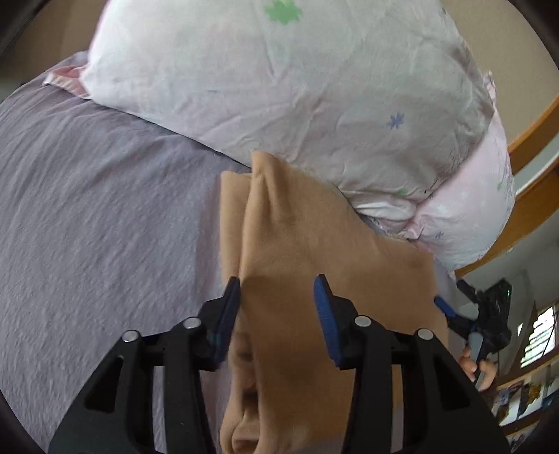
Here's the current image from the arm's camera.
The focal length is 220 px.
Prompt: Along the viewing direction, how far away is the spot at <284, 187>? Give it in meters. Just the number.
Response: 0.174

Prompt: Estimate the distance from the camera to the white floral pillow @ <297, 87>. Give it in meters. Just the number.
Response: 0.130

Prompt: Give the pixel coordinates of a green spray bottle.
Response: not in the image

Prompt: At which pixel can you see the grey-purple bedsheet, and how far away, in meters?
Response: <105, 217>, 0.105 m

